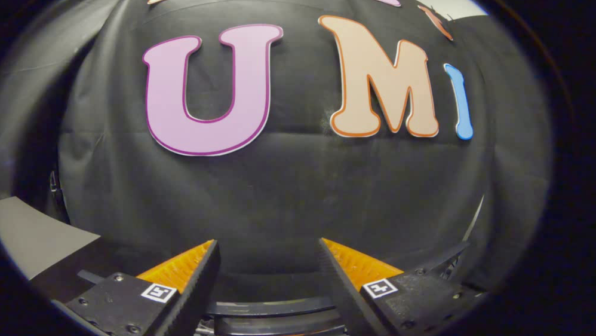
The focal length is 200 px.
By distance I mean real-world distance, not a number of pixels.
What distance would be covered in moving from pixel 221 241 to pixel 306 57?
1.493 feet

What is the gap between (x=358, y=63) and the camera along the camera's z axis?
12.36 inches

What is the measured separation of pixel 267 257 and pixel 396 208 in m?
0.316

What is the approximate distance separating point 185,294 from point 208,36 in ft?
1.490

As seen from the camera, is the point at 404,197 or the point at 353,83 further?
the point at 404,197

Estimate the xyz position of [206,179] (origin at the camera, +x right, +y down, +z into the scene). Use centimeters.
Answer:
(-16.6, 2.4, 33.2)

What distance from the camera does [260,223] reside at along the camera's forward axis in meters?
0.363

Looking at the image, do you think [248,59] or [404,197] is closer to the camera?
[248,59]

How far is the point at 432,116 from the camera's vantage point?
389mm

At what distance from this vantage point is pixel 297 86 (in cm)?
32.0

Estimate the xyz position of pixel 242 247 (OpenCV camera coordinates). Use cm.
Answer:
(-11.2, 19.2, 36.8)

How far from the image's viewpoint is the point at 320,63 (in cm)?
31.8

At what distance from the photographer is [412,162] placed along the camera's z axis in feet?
1.298

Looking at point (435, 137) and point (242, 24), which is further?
point (435, 137)

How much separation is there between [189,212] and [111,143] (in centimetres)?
26.5

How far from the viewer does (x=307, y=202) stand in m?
0.367

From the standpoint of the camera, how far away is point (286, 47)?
11.97 inches

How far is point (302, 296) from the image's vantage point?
40.7cm

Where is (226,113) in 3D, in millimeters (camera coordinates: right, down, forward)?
(-121, -109, 309)

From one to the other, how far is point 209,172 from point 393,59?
48.0 cm

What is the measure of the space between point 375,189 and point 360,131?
0.471ft
